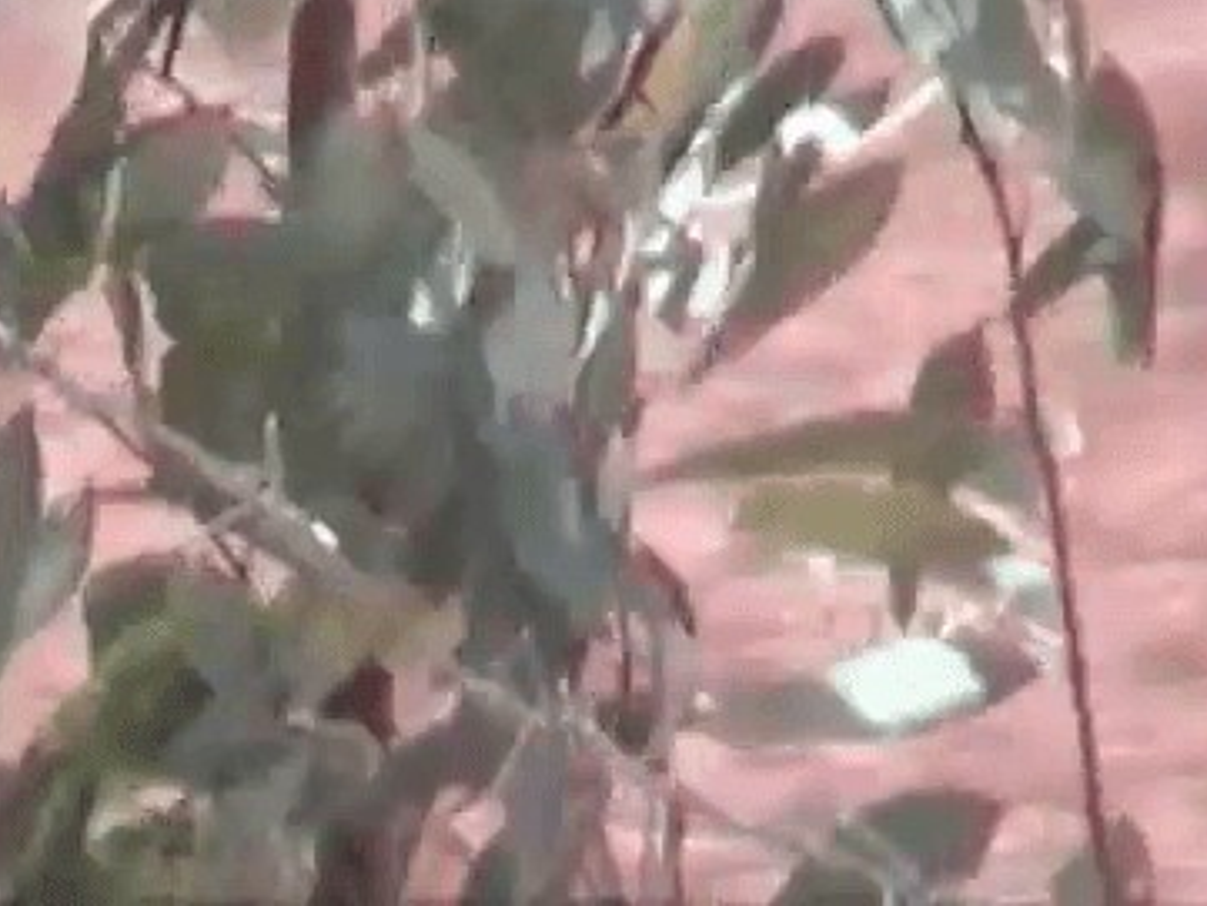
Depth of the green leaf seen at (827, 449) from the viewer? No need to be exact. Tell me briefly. 95 cm, roughly.
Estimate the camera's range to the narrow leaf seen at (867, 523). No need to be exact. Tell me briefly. 95 cm or so.
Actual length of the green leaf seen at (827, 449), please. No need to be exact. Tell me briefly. Roughly 7 cm.
